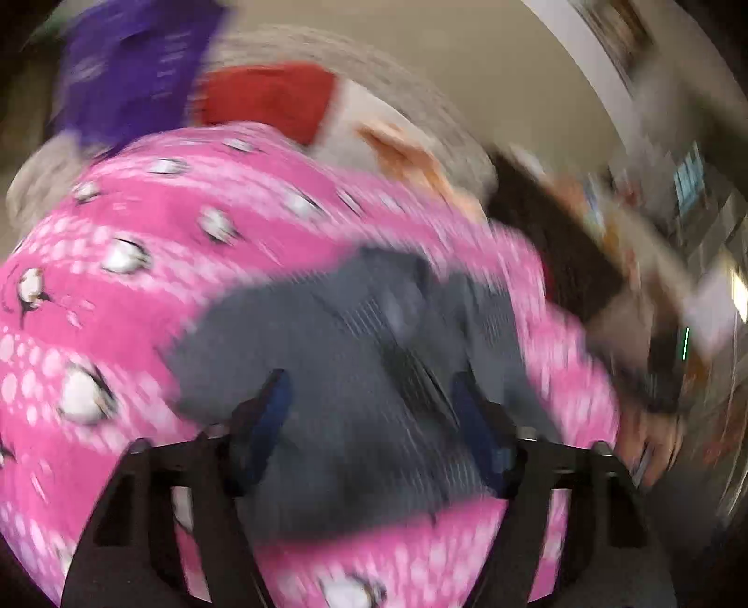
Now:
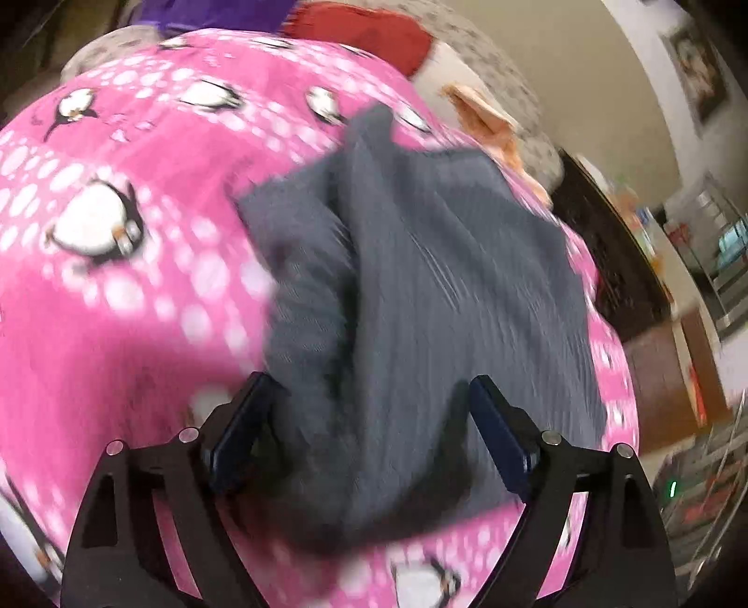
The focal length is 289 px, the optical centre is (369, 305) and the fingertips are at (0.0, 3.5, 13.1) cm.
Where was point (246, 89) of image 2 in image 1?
[152, 238]
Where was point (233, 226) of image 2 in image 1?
[167, 378]
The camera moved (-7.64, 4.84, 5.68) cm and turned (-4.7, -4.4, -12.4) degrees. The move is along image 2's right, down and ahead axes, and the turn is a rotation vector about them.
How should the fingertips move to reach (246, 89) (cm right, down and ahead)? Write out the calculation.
In image 1: (152, 238)
Lens distortion: too large to triangulate
Depth by eye ≈ 17.0 cm
Right of the camera ≈ -10.0 cm
Down from the camera ≈ -17.5 cm
From the fingertips = (right, down, depth) − fingertips = (-10.0, -17.5, 17.0) − (0.0, 3.5, 13.1) = (-10.0, -21.0, 3.9) cm
Would closing now pinch that exact spot? no
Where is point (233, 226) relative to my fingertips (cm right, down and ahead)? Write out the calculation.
In image 1: (167, 378)
Lens distortion: too large to triangulate
Depth by eye ≈ 13.1 cm
Right of the camera ≈ -6.9 cm
Down from the camera ≈ -4.0 cm
From the fingertips = (right, down, depth) − fingertips = (-6.9, -4.0, 13.1) − (0.0, 3.5, 13.1) = (-6.9, -7.5, 0.0) cm
Would closing now pinch that exact spot? no
